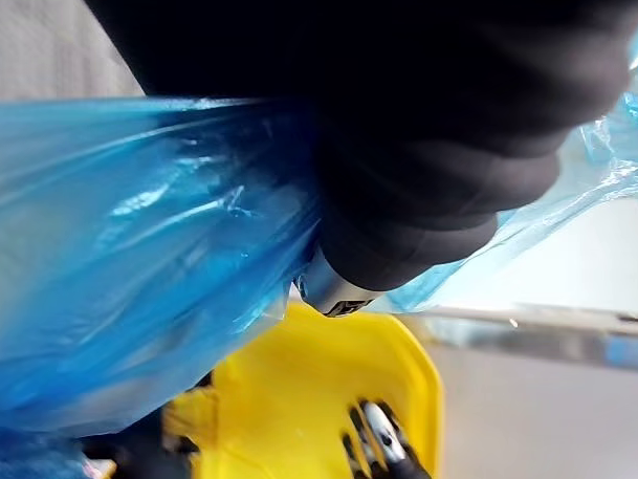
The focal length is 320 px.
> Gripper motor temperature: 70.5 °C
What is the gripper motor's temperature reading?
70.5 °C
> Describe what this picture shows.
A close-up, slightly blurry view shows what looks like a black-gloved hand by shiny blue see-through plastic, with a bright yellow object below.
> Determine whether the spot at <126, 262> is located at a distance greater than 0.16 m from the camera.
No.
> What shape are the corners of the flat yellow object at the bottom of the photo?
Its visible corners are rounded.
> Distance to pixel <228, 348> exceeds distance to pixel <387, 227> by how much? Reply in plain English.
It's 0.052 m farther away.
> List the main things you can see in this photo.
Blue plastic film, a black-gloved hand, a silver-ended object, a yellow object, a pale floor or surface
